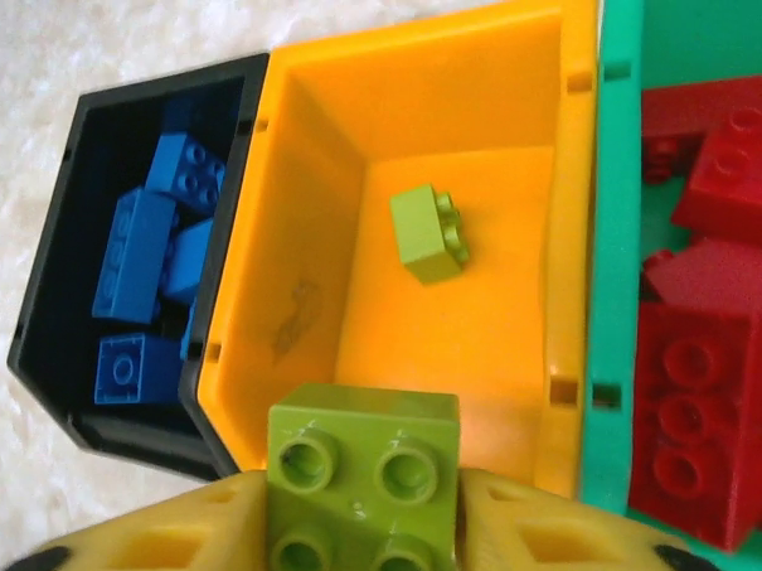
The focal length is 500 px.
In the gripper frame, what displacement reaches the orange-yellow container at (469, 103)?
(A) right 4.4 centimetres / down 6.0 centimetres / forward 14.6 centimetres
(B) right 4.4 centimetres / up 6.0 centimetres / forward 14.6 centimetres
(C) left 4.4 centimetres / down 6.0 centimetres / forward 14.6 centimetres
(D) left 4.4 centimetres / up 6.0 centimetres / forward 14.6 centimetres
B
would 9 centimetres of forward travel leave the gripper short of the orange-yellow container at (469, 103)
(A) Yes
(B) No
A
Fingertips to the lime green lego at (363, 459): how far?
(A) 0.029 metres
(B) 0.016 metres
B
